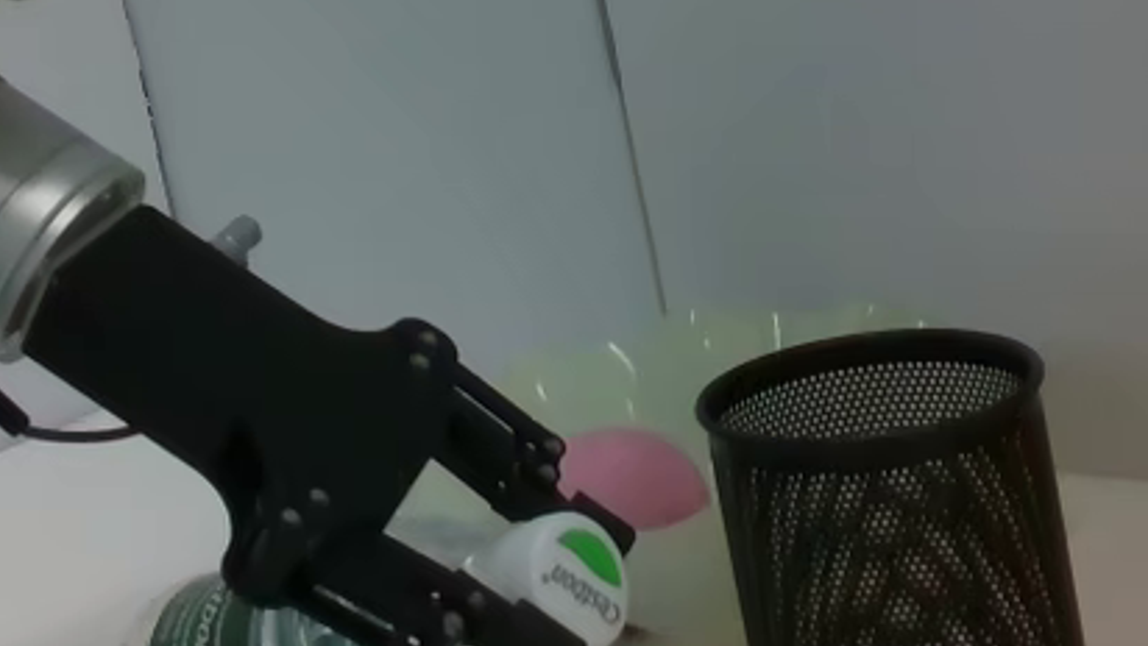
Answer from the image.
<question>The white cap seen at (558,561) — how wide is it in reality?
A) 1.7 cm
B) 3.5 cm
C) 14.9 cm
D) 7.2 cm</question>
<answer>B)</answer>
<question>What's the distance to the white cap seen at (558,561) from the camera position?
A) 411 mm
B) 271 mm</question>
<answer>A)</answer>
